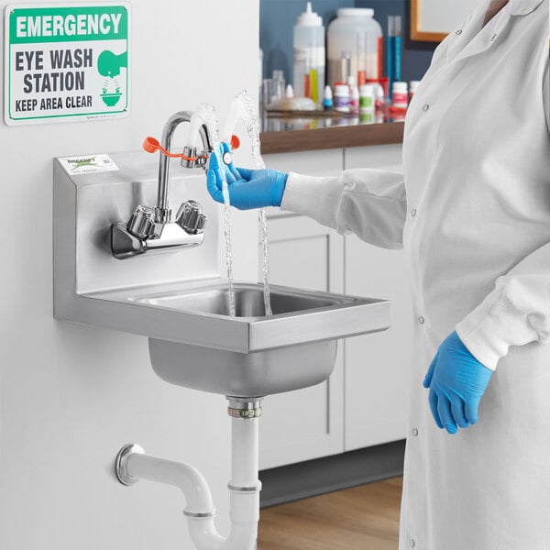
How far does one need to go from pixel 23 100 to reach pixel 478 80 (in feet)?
2.24

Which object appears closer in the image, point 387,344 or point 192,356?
point 192,356

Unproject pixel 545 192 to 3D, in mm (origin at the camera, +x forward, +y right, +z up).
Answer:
(2337, 350, 106)

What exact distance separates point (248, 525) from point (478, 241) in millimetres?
675

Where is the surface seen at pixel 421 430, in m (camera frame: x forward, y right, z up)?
(2.57, 0.21, -0.22)

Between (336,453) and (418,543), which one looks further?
(336,453)

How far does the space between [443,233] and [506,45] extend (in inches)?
10.3

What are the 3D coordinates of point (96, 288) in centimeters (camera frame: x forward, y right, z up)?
(277, -27, -2)

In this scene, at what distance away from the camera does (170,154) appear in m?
2.74

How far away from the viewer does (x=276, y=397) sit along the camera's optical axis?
171 inches

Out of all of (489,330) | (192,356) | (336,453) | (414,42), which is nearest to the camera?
(489,330)

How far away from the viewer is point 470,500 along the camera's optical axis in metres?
2.41

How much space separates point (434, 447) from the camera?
250 centimetres

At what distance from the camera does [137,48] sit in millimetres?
2826

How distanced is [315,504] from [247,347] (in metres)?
2.23

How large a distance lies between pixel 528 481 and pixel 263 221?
73cm

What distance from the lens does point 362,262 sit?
14.8 feet

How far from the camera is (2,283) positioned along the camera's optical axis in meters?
2.68

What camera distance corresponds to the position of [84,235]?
2716mm

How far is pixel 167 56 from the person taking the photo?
9.46ft

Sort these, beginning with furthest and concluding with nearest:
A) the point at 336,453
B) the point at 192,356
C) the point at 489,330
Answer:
1. the point at 336,453
2. the point at 192,356
3. the point at 489,330

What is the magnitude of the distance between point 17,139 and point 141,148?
0.92ft

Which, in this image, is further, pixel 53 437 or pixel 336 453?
pixel 336 453
